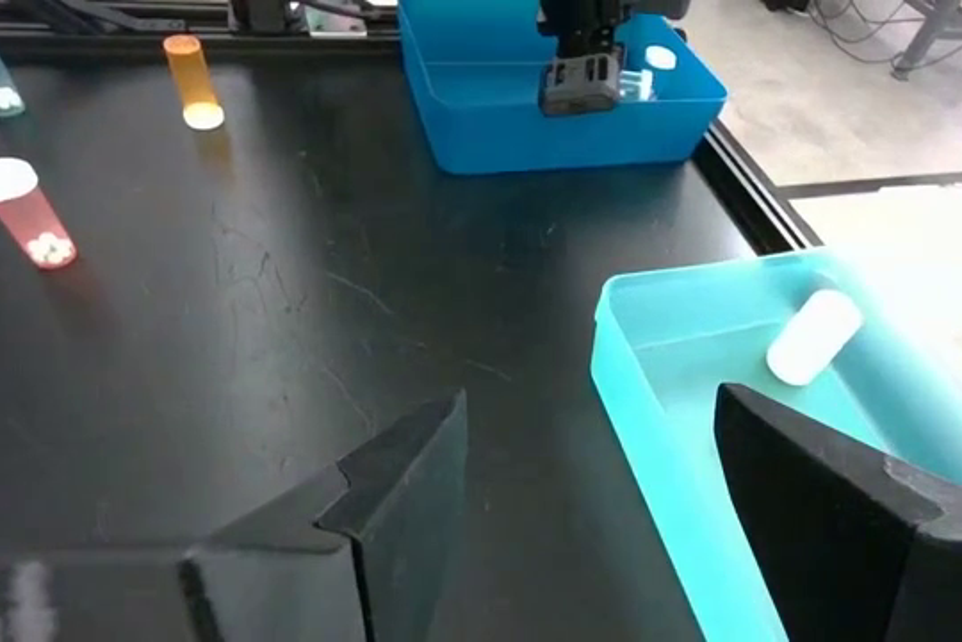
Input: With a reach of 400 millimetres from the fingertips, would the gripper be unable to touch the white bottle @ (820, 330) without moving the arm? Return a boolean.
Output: false
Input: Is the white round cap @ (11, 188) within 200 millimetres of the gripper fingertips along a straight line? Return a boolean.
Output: false
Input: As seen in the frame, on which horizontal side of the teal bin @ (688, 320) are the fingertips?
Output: left
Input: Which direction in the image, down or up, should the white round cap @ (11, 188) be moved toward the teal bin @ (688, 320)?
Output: down
